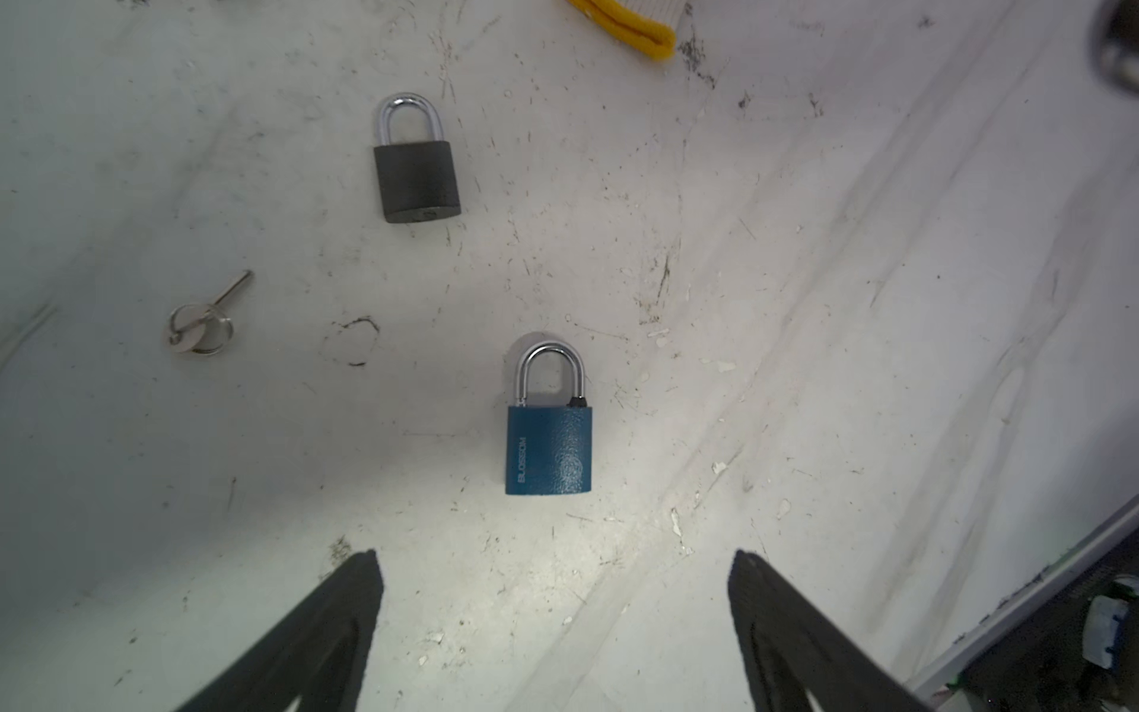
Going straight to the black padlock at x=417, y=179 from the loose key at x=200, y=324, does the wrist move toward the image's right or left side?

Right

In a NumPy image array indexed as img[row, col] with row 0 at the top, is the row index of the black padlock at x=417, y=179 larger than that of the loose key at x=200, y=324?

No

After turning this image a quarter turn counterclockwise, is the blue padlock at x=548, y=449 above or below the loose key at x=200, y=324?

Above

